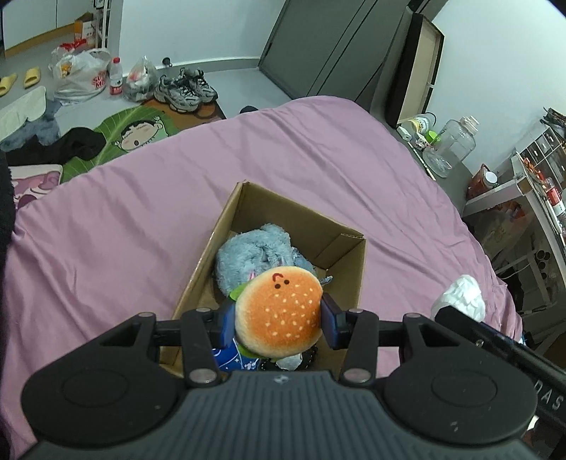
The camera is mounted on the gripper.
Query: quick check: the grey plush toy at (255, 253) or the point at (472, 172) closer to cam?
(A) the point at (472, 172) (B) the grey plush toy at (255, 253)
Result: (B) the grey plush toy at (255, 253)
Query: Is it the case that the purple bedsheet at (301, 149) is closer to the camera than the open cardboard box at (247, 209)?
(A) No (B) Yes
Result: (A) No
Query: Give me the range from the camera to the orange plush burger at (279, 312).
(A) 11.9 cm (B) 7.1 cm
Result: (A) 11.9 cm
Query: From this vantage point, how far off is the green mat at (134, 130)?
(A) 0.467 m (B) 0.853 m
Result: (B) 0.853 m
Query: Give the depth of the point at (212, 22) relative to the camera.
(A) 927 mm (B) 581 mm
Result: (A) 927 mm
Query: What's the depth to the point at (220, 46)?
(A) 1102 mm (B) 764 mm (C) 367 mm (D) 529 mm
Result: (A) 1102 mm
